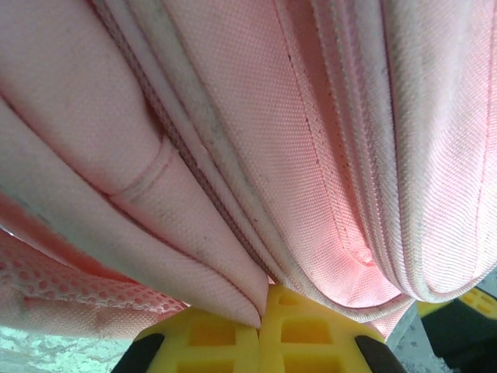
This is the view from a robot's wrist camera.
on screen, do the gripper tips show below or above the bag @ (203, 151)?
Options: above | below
below
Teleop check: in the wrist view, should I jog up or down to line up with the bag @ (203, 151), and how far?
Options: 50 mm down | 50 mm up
50 mm up
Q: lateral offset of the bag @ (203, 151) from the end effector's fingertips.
12 mm left
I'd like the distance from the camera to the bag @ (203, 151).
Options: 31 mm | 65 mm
65 mm
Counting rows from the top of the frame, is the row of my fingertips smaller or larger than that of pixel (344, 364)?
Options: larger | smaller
smaller
